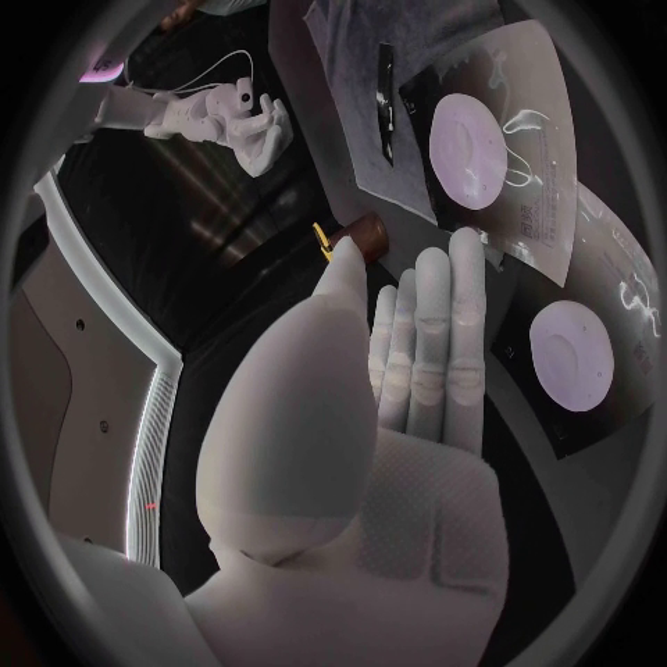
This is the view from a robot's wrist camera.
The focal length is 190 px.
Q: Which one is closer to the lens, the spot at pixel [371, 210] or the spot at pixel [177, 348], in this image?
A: spot at pixel [371, 210]
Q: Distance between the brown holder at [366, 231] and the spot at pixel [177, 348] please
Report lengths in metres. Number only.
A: 1.96
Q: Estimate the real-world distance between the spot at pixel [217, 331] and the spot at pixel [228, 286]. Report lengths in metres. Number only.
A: 0.33
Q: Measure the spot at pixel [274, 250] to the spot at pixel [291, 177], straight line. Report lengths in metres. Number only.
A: 0.49
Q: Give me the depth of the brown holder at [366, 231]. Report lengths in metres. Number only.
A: 0.35
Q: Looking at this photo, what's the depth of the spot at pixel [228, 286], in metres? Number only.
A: 1.42
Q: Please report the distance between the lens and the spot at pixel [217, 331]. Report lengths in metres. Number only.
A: 1.46
